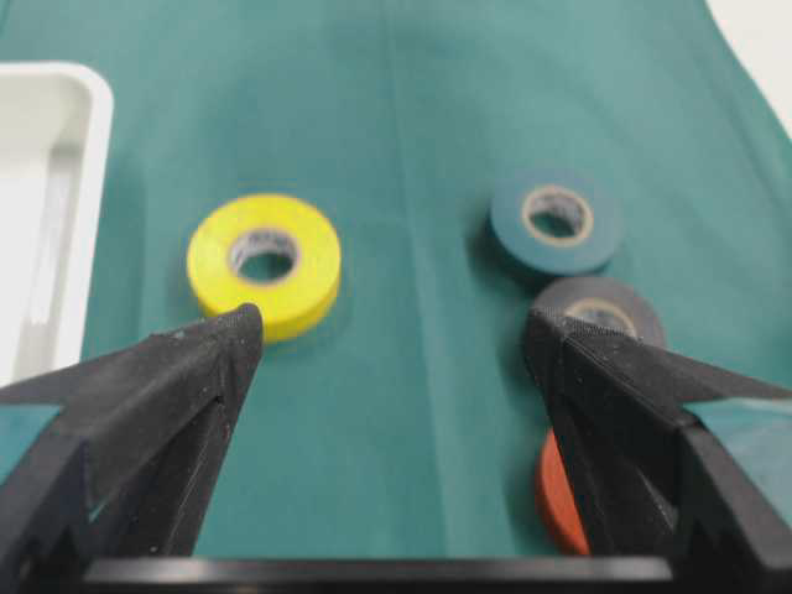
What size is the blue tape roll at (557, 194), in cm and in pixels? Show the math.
Actual size ≈ 6.8 cm
Edges: (500, 189), (610, 255)
Apparent size = √((610 − 500)² + (255 − 189)²) = 128 px
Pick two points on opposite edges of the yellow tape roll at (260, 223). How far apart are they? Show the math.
Actual size ≈ 7.8 cm
Edges: (195, 231), (336, 294)
Apparent size = √((336 − 195)² + (294 − 231)²) = 154 px
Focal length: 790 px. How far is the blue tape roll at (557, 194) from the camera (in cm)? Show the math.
Distance = focal length × actual size ÷ apparent size = 790 × 6.8 ÷ 128 = 42.0 cm
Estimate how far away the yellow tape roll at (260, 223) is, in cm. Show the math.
Distance = focal length × actual size ÷ apparent size = 790 × 7.8 ÷ 154 = 40.0 cm
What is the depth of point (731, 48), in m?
0.53
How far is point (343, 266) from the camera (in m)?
0.41
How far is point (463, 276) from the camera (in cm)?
41.5
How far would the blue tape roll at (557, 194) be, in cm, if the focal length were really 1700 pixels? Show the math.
Distance = focal length × actual size ÷ apparent size = 1700 × 6.8 ÷ 128 = 90.3 cm
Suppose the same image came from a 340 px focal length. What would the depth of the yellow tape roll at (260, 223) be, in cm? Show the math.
Distance = focal length × actual size ÷ apparent size = 340 × 7.8 ÷ 154 = 17.2 cm
